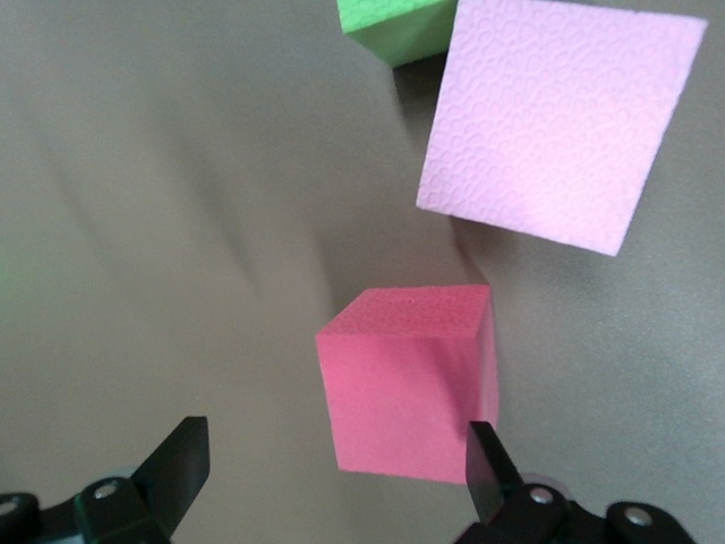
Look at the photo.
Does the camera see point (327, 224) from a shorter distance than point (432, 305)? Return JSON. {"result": false}
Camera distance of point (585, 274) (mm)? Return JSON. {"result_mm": 185}
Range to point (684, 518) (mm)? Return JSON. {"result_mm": 197}
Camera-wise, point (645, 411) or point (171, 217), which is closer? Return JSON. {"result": "point (645, 411)"}
